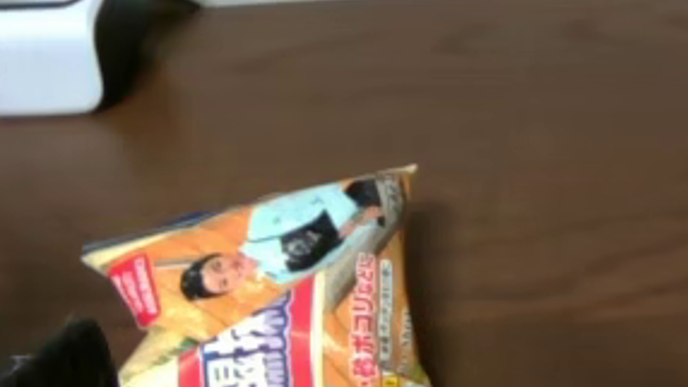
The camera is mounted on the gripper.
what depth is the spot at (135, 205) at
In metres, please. That's 0.426 metres.
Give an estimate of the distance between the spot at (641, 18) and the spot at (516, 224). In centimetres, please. roughly 24.2 centimetres
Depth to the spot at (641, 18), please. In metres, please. That's 0.520 metres.
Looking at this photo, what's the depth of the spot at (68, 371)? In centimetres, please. Estimated at 9.5 centimetres.
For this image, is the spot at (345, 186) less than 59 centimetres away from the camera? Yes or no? yes
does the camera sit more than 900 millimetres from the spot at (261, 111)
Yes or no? no
